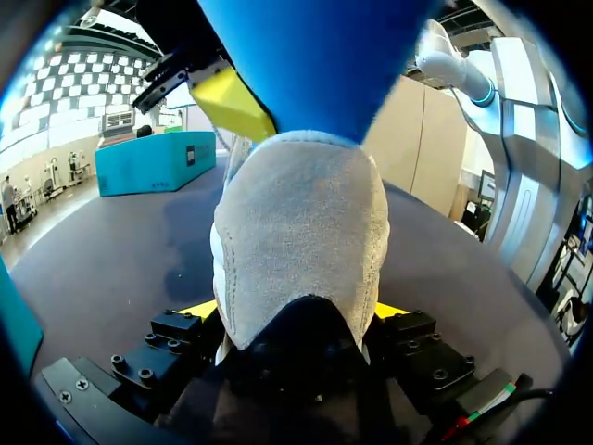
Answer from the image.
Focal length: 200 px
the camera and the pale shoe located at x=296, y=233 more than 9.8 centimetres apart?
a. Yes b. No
b. No
